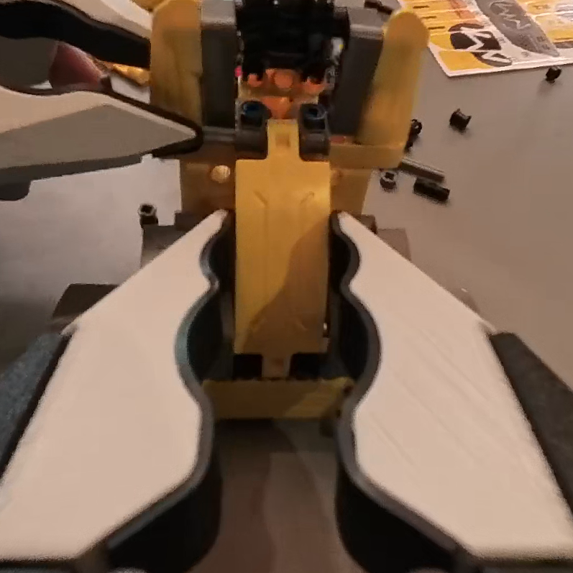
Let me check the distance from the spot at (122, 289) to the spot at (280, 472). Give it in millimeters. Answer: It's about 104 millimeters.
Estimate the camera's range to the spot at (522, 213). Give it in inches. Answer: Approximately 10.2 inches.
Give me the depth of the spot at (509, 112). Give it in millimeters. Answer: 295 millimeters.
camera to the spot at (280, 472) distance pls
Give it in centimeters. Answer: Roughly 18.7 centimeters from the viewpoint.
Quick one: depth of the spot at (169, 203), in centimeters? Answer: I'd estimate 24.2 centimeters.
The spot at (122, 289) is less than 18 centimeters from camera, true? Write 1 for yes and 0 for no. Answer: 1
